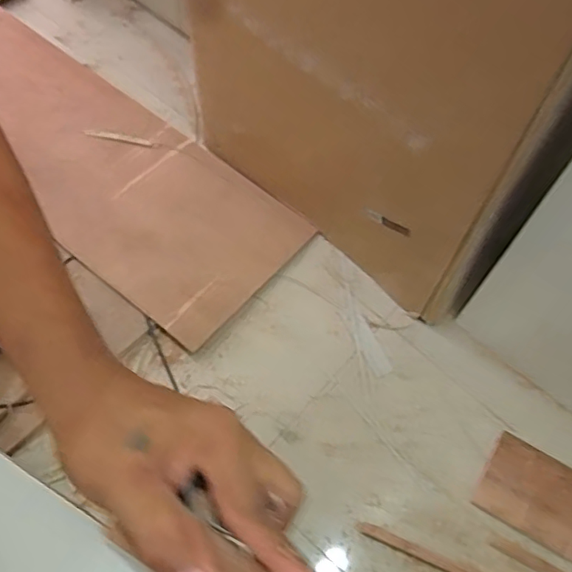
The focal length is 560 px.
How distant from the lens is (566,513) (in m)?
1.05

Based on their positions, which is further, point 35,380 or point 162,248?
point 162,248

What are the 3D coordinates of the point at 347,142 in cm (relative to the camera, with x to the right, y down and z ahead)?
(12.0, -27.5, 110.0)

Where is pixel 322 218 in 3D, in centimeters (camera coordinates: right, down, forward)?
(8.7, -15.6, 132.0)

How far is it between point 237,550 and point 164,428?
6.5 centimetres

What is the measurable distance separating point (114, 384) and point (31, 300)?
6.4 cm

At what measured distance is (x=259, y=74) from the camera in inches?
46.07

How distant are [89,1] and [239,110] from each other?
0.89 metres

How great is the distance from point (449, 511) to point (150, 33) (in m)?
1.63

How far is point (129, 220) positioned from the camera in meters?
1.40

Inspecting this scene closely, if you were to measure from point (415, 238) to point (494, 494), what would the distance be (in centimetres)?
53.4

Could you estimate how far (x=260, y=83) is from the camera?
3.892 ft

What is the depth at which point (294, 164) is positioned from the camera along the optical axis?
1.27m

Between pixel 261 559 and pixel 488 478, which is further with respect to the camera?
pixel 488 478

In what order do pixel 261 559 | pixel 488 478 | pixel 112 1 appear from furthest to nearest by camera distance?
pixel 112 1, pixel 488 478, pixel 261 559

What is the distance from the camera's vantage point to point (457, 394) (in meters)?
1.20

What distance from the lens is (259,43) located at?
43.30 inches

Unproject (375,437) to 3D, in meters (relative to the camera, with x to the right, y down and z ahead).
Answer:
(0.188, 0.319, 1.140)

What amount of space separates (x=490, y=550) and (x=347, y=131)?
849 mm

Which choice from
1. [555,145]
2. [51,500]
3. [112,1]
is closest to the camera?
[51,500]

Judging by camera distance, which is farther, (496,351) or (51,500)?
(496,351)

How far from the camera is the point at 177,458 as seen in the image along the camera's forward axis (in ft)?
0.82

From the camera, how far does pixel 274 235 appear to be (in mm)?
1386
